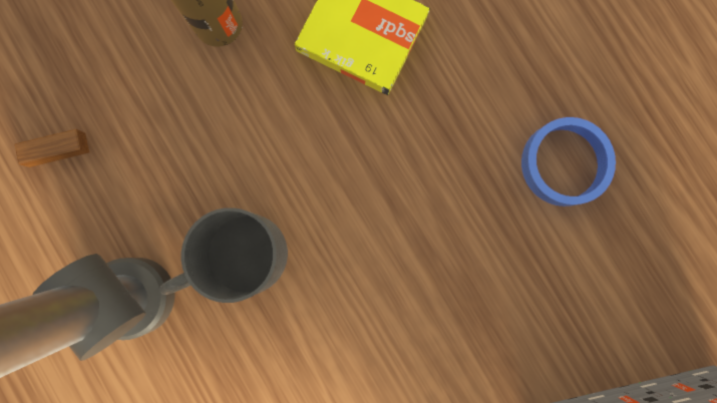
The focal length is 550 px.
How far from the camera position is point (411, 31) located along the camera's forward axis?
1.897 ft

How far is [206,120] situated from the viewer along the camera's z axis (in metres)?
0.590

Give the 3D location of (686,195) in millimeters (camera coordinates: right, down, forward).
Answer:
(359, -6, 588)

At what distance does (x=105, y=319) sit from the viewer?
1.462ft

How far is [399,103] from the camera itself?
0.594 m

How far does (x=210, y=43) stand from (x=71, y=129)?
0.569ft

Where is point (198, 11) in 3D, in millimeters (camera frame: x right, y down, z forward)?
(-148, -176, 505)

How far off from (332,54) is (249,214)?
19.8 centimetres

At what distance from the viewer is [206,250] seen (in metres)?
0.563

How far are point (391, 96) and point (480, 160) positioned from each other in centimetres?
12.0

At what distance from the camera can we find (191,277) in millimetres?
494

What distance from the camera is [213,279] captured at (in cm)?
55.7

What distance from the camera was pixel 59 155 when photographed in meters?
0.569

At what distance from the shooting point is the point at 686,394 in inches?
20.13

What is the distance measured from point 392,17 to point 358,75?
0.240 feet

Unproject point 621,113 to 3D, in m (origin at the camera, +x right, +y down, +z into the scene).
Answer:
(0.291, -0.097, 0.596)
